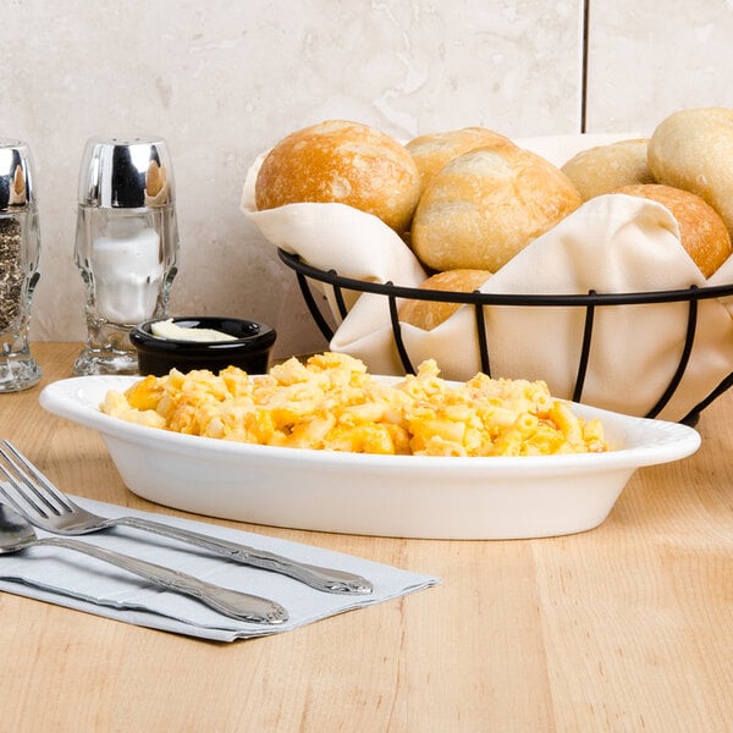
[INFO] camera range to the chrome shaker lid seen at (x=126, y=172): 90.4 centimeters
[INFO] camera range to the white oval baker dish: 66.8 centimeters
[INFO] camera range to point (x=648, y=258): 75.6 centimeters
